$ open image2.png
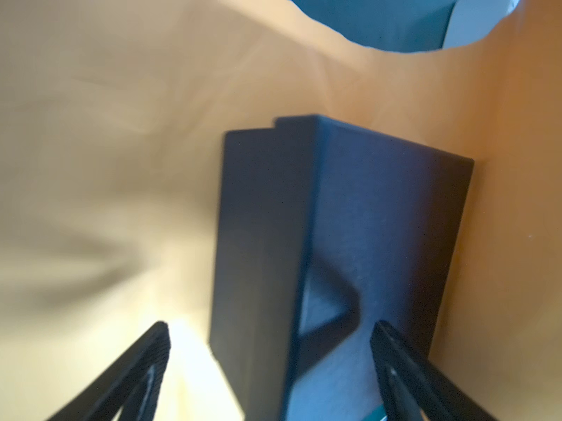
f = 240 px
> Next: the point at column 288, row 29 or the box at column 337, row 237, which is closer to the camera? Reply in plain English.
Of the point at column 288, row 29 and the box at column 337, row 237, the one in front from the camera's view is the box at column 337, row 237.
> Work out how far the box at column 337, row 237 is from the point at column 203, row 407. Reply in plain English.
The distance separating the box at column 337, row 237 and the point at column 203, row 407 is roughly 14.9 cm.
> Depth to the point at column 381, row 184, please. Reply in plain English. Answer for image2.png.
Along the camera's viewing axis, the point at column 381, row 184 is 9.4 cm out.
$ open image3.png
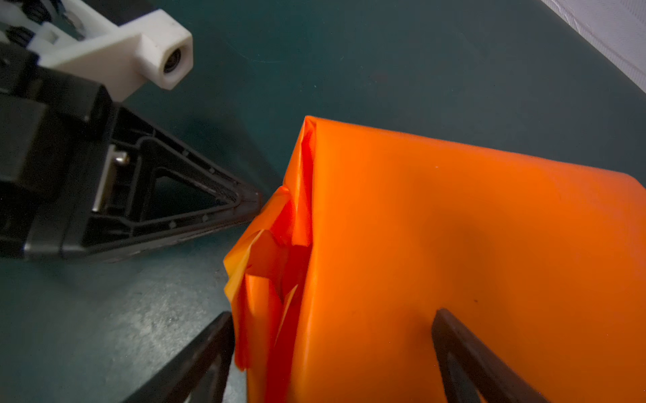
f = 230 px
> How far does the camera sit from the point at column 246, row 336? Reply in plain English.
From where the picture was taken, the point at column 246, row 336 is about 8.5 cm away.
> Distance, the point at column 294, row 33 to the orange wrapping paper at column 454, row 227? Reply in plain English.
The straight-line distance between the point at column 294, row 33 and the orange wrapping paper at column 454, row 227 is 23.2 cm.
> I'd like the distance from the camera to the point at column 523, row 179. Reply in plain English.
The point at column 523, row 179 lies at roughly 14.7 cm from the camera.
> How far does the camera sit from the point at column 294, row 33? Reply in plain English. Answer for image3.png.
The point at column 294, row 33 appears at a camera distance of 23.6 cm.
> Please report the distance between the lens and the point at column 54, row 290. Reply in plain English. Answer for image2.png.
The z-distance from the camera to the point at column 54, row 290 is 9.6 cm.
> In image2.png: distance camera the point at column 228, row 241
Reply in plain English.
The depth of the point at column 228, row 241 is 12.1 cm.
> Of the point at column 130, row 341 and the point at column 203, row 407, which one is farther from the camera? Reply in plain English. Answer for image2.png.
Of the point at column 203, row 407 and the point at column 130, row 341, the one farther from the camera is the point at column 203, row 407.
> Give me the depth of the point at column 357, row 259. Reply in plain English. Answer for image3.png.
Along the camera's viewing axis, the point at column 357, row 259 is 10.0 cm out.
